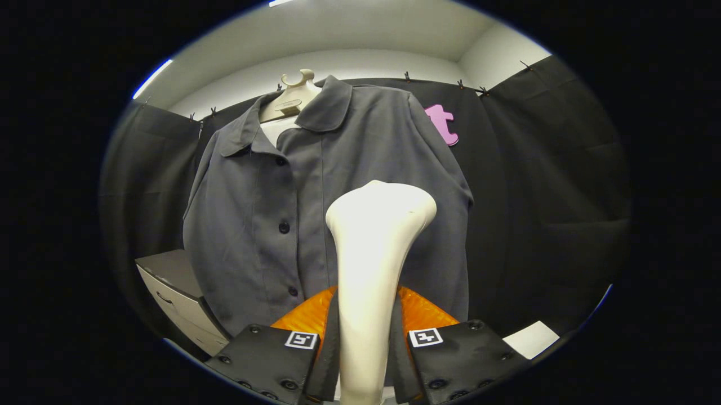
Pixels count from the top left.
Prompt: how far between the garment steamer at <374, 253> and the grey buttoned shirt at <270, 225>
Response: It comes to 0.160 m.

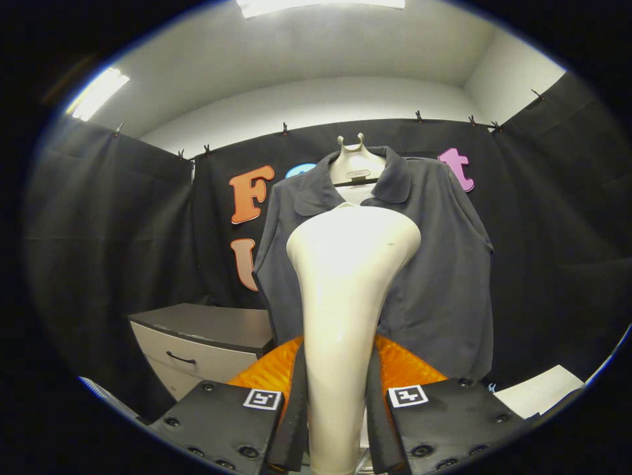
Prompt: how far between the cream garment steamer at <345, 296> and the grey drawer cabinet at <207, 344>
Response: It comes to 0.463 m.

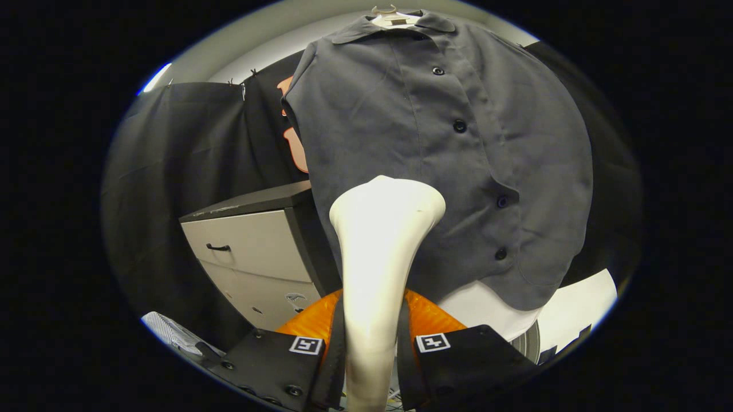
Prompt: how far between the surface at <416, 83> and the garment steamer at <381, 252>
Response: It comes to 0.222 m.

